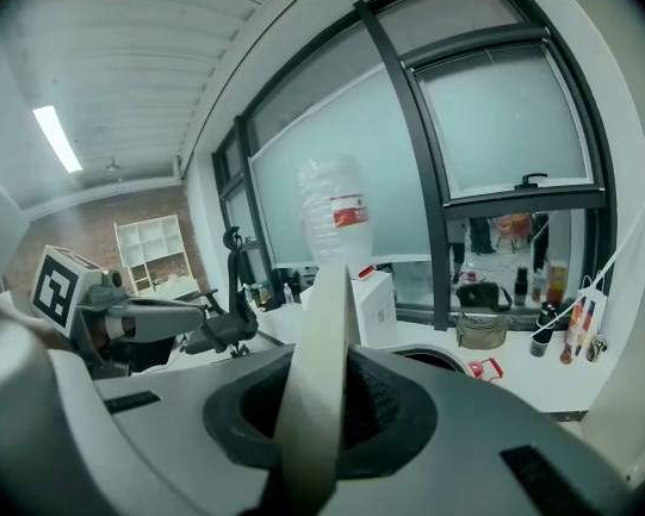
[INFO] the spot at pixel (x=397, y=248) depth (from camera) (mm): 1058
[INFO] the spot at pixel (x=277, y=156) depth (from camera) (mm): 1493
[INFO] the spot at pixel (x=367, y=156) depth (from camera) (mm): 984
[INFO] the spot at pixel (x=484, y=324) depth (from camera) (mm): 634
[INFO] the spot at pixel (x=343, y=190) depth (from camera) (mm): 570
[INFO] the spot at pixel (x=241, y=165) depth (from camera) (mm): 1743
